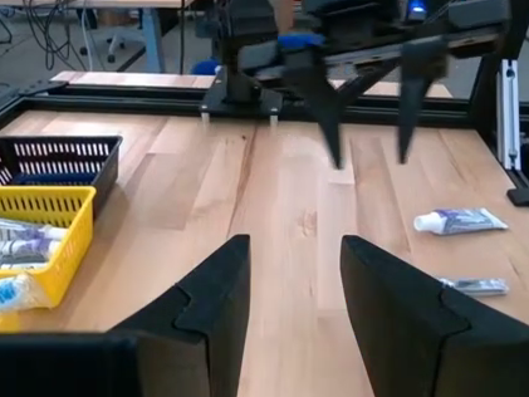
Setting something down next to the toiletry at pixel column 446, row 221 but not between the tube at pixel column 21, row 255 and the toiletry at pixel column 446, row 221, which side of the toiletry at pixel column 446, row 221 should it go, right or left? Right
Counting items across the picture from one side, which side, left or right, should you count from for the toiletry at pixel column 446, row 221 to be counted before the tube at pixel column 21, row 255? Right
